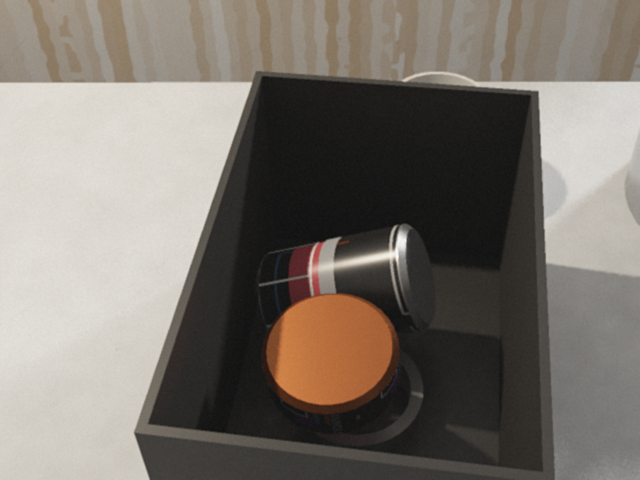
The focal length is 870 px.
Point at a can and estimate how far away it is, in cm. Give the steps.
Location: (331, 363)
Edges: (321, 294), (341, 432)
Size in pixels = √((341 − 321)² + (432 − 294)²) = 139 px
Physical size ≈ 8.7 cm
Distance from the camera = focal length × physical size ÷ size in pixels = 870 × 8.7 ÷ 139 = 54.5 cm
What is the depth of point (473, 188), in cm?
66.7
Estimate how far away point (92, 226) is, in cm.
75.9
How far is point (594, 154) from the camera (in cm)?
81.1
